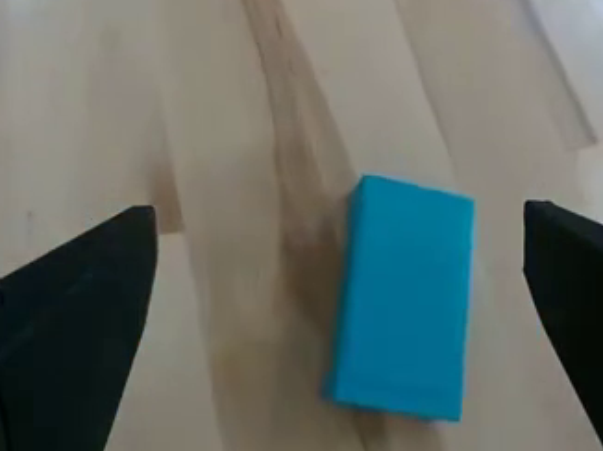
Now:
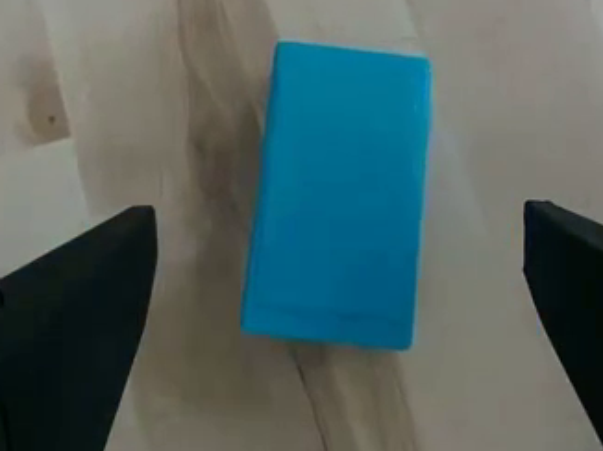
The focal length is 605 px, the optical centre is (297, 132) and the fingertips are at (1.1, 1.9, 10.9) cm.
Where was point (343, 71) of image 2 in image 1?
[413, 203]
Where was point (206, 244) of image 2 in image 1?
[289, 330]
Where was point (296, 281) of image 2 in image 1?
[378, 362]
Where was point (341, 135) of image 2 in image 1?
[411, 252]
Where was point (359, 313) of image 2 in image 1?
[423, 387]
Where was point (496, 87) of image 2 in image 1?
[513, 227]
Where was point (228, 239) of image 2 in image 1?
[306, 328]
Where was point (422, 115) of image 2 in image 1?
[468, 241]
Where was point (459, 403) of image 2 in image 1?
out of view
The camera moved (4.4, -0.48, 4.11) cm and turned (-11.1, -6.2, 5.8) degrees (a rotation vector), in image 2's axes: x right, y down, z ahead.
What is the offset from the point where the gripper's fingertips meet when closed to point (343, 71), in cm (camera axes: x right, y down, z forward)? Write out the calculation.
Match in image 1: (413, 203)
Lens distortion: small
Without the rotation = (413, 203) rotated by (11.1, 6.2, -5.8) degrees = (483, 70)
Disparity in x = 483 - 343 = 140 px
Pixels from centre = 483 - 297 = 186 px
Depth = (focal length · move right - pixels from centre · move ahead) / disparity = (605 · 4.4 - 186 · 4.11) / 140 = (2662 - 764.46) / 140 = 1897.54 / 140 = 13.6 cm
Right of the camera = (x - centre x) · depth / focal length = (343 - 297) · 13.6 / 605 = 1.0 cm
Down from the camera = (y - centre y) · depth / focal length = (71 - 132) · 13.6 / 605 = -1.4 cm
From the fingertips = (right, down, depth) - fingertips = (1.0, -1.4, 13.6) - (1.1, 1.9, 10.9) = (-0.1, -3.3, 2.7) cm
Is that point where the fingertips would close? no
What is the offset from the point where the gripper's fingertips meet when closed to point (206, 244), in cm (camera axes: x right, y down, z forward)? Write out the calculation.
Match in image 1: (289, 330)
Lens distortion: small
Without the rotation = (289, 330) rotated by (11.1, 6.2, -5.8) degrees = (367, 204)
Disparity in x = 367 - 206 = 161 px
Pixels from centre = 367 - 297 = 70 px
Depth = (focal length · move right - pixels from centre · move ahead) / disparity = (605 · 4.4 - 70 · 4.11) / 161 = (2662 - 287.7) / 161 = 2374.3 / 161 = 14.7 cm
Right of the camera = (x - centre x) · depth / focal length = (206 - 297) · 14.7 / 605 = -2.2 cm
Down from the camera = (y - centre y) · depth / focal length = (244 - 132) · 14.7 / 605 = 2.7 cm
From the fingertips = (right, down, depth) - fingertips = (-2.2, 2.7, 14.7) - (1.1, 1.9, 10.9) = (-3.3, 0.8, 3.8) cm
Is that point where the fingertips would close? no
